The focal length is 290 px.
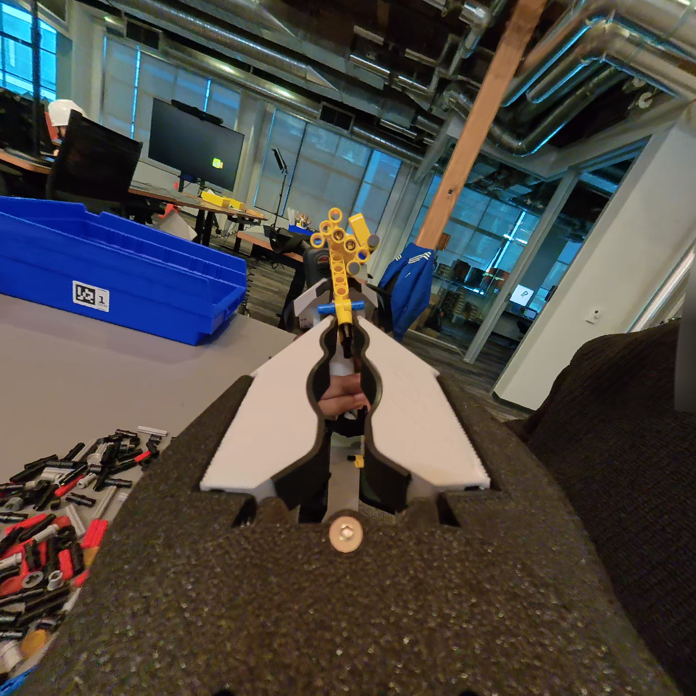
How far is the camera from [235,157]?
4.845 metres

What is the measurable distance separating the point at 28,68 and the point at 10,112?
5.617 meters

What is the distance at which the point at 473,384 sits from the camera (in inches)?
123.49

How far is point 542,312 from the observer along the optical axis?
2.705 m

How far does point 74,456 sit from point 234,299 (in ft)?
1.071

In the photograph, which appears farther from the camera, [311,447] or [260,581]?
[311,447]

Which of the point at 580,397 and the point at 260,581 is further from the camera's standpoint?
the point at 580,397

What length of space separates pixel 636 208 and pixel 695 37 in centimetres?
99.1

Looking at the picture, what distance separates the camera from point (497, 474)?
0.066m

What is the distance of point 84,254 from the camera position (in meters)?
0.343

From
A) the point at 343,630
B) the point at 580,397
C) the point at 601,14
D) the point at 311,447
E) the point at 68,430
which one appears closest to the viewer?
the point at 343,630

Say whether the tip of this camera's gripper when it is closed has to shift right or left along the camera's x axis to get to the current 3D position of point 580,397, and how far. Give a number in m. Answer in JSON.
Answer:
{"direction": "right", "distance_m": 0.232}

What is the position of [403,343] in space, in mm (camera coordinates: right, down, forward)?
(694, -61, 3642)

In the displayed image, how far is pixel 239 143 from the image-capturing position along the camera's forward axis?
187.54 inches

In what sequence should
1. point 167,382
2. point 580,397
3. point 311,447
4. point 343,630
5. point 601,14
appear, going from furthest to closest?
1. point 601,14
2. point 167,382
3. point 580,397
4. point 311,447
5. point 343,630

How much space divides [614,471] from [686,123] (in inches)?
129.26

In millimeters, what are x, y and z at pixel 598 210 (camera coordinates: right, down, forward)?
(3406, -1867, 3974)

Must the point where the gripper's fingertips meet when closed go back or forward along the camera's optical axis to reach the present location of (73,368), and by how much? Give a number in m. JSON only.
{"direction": "forward", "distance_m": 0.140}

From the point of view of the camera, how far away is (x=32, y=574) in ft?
0.489

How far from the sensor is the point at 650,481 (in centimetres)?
20.6

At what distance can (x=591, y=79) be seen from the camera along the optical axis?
237.9 centimetres

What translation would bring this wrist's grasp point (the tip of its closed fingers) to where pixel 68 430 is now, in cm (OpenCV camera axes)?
(-22.2, 8.0, 7.9)

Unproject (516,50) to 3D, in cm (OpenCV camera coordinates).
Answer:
(122.7, -217.0, 213.3)

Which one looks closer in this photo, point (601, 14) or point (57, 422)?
point (57, 422)

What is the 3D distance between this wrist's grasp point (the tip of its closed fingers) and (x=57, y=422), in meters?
0.259

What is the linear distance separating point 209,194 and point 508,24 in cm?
339.0

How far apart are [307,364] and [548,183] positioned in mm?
5607
